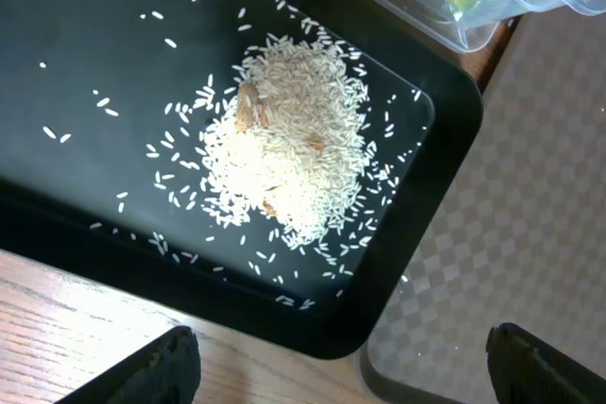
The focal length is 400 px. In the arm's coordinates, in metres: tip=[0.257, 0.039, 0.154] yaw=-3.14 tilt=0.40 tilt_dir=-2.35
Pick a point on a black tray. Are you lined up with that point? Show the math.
Black tray: at (28, 197)
Spot straight below the gripper: (265, 214)
Gap right in the image ≈ -0.127 m
Gap up in the image ≈ 0.014 m
Image right, in the arm's axes = (cos(yaw), sin(yaw)) = (cos(-3.14), sin(-3.14)) = (-1.000, -0.002)
Image up, in the arm's axes = (-sin(yaw), cos(yaw)) = (0.002, -1.000)
Move = gap right · image right + gap up · image up = -0.127 · (-1.000, -0.002) + 0.014 · (0.002, -1.000) = (0.127, -0.014) m
Goal = tip + move = (0.257, 0.039) + (0.127, -0.014) = (0.384, 0.025) m
Length of the move = √(0.127² + (-0.014)²) = 0.128 m
Lined up (within 0.02 m)? 0.128 ≥ 0.02, so no
